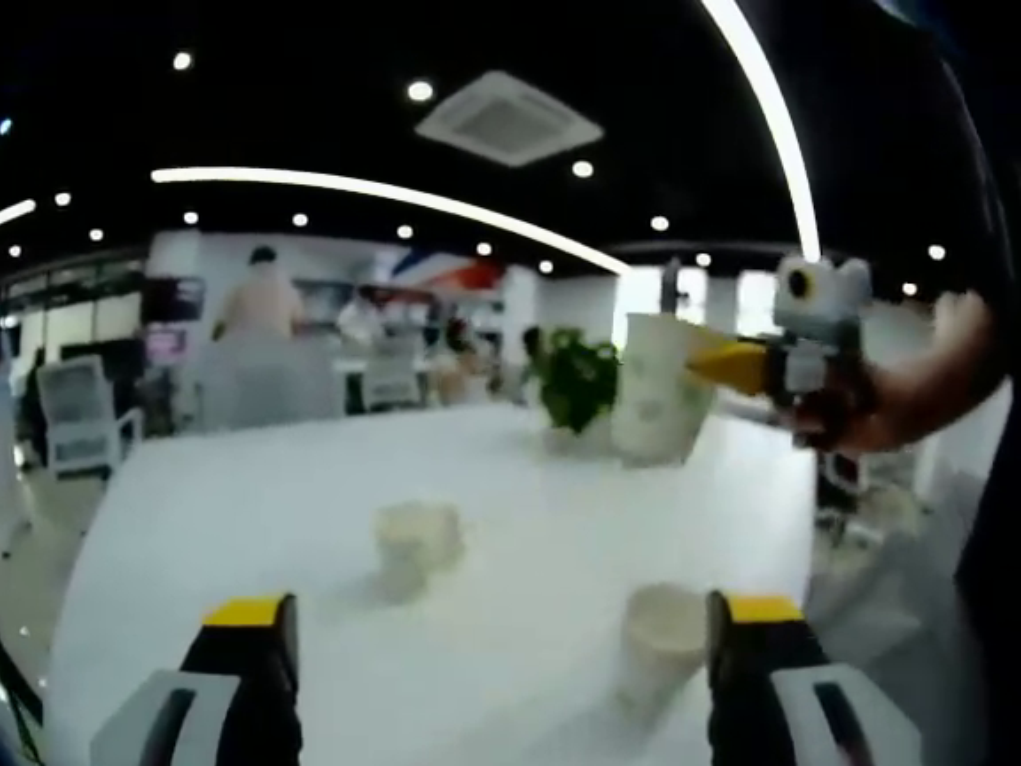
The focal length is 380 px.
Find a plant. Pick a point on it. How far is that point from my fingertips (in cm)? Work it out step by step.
Where the fingertips would meet: at (484, 582), depth ≈ 12.4 cm
Plant: at (578, 373), depth ≈ 80.3 cm
Forward = object depth − fingertip depth = 80.3 − 12.4 = 67.9 cm
Right of the fingertips ≈ 19.1 cm
Down from the fingertips ≈ -18.7 cm
Total distance = √(forward² + right² + down²) = √(67.9² + 19.1² + (-18.7)²) = 73.0 cm
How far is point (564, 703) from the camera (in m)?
0.238
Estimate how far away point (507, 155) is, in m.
2.281
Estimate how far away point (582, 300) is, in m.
6.219
